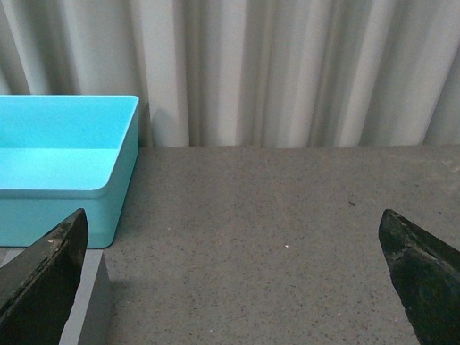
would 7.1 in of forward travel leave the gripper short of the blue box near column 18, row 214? yes
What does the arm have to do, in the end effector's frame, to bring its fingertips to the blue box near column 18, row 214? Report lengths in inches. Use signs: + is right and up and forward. [-8.4, -8.2, 9.0]
